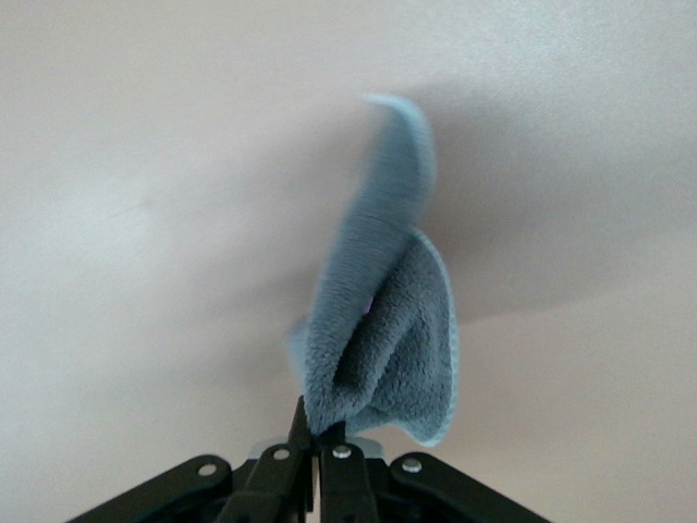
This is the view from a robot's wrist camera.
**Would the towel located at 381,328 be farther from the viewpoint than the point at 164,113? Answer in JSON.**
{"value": false}

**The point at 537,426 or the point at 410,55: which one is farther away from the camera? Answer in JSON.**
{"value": "point at 537,426"}

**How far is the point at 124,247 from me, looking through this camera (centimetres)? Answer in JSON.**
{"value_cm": 32.7}

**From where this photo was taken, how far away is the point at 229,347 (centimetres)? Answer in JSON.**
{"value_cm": 34.1}

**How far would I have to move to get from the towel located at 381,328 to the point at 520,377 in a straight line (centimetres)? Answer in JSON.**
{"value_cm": 20.0}

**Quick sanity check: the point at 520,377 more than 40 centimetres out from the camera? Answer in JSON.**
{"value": false}

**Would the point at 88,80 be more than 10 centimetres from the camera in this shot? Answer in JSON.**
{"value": true}

